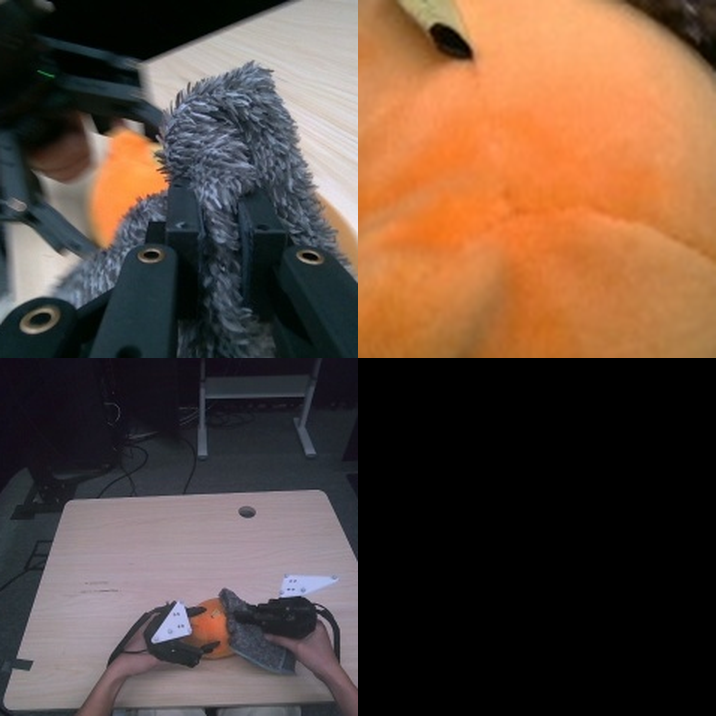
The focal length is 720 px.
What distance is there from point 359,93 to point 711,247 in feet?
0.151

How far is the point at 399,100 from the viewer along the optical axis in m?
0.083

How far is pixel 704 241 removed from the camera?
0.083 meters

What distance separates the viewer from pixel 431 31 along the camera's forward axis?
86 millimetres

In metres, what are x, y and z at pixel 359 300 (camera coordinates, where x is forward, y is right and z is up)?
(0.073, -0.019, -0.013)

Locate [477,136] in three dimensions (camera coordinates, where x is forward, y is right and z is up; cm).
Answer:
(7.9, -0.7, 0.5)

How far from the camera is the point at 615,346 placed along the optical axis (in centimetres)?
7.6

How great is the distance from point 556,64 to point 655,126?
0.013 m

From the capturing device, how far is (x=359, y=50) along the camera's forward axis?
92 millimetres

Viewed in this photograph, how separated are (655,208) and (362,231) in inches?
1.28

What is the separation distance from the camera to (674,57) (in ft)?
0.309

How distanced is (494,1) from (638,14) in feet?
0.112

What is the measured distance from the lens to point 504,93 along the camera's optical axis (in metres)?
0.082

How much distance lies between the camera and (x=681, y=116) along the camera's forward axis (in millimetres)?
87

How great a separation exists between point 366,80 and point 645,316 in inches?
1.73

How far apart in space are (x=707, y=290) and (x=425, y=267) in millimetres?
31

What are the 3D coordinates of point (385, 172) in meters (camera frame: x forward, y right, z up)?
(0.080, -0.017, 0.001)

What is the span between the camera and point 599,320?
7.6 cm
